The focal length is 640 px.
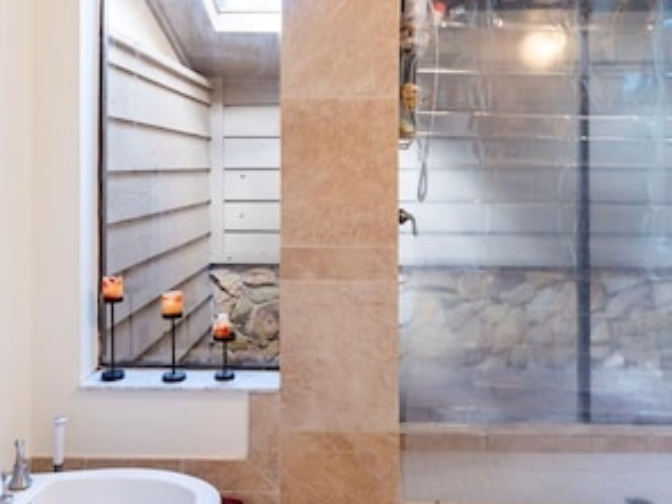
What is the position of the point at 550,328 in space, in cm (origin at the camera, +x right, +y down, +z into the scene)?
(79, 27, 244)

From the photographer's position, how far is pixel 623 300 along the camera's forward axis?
242 centimetres

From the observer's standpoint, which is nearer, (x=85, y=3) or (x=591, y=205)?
(x=85, y=3)

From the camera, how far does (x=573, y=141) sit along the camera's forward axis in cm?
225

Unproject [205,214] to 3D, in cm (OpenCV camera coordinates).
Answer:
(-43, -13, 210)

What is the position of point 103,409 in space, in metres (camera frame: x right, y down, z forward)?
(-0.69, 0.45, 1.97)

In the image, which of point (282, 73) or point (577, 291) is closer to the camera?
point (282, 73)

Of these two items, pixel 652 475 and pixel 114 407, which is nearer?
pixel 114 407

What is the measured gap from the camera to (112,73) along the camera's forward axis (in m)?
1.99

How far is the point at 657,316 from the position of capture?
94.7 inches

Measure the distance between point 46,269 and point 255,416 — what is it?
0.75 metres

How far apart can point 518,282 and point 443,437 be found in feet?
2.04

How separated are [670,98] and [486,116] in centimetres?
64

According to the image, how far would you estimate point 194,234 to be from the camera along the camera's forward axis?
6.94 ft

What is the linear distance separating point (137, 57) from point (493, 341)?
5.20ft

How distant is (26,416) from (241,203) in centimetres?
88

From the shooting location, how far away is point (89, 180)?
1.95m

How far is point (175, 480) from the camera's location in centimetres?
171

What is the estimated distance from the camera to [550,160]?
2.27m

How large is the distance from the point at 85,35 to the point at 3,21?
9.3 inches

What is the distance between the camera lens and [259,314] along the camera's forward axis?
2063 millimetres
